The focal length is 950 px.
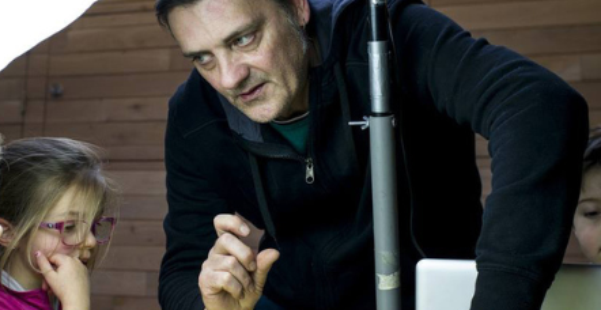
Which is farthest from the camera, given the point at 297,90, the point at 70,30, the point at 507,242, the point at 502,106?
the point at 70,30

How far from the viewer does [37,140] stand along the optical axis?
5.68 feet

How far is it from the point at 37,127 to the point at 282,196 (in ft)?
11.0

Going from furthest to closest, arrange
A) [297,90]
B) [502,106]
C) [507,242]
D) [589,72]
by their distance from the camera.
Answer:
[589,72], [297,90], [502,106], [507,242]

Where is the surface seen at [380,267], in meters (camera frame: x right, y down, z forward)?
(0.09, 0.12, 1.05)

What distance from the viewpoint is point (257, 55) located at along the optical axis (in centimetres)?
148

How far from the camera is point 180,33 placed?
1511mm

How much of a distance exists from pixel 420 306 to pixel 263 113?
1.54 feet

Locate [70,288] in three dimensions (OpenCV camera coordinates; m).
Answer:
(-0.37, 0.22, 1.53)

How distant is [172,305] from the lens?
1.57m

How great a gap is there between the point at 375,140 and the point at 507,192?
7.2 inches

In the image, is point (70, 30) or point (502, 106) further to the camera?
point (70, 30)

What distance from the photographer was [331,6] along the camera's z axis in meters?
1.61

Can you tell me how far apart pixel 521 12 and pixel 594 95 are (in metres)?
0.46

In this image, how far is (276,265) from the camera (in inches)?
67.4

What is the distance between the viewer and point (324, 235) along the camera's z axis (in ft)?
5.35

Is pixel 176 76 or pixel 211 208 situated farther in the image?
pixel 176 76

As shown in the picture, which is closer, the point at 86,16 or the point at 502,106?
the point at 502,106

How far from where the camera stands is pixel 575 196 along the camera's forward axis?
1.16 meters

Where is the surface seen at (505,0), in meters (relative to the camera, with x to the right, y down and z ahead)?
(0.86, -0.65, 4.14)

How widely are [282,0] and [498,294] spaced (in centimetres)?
71

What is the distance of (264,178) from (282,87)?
0.20 metres

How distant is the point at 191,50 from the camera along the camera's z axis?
149 cm
